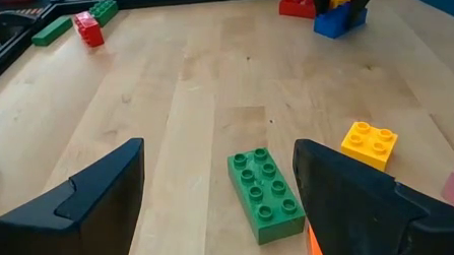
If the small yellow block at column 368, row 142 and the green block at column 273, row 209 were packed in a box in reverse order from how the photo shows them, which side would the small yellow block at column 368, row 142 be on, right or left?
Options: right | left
left

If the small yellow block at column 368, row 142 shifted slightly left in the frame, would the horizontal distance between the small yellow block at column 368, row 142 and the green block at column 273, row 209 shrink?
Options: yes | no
yes

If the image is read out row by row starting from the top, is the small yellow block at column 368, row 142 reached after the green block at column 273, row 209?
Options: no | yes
no

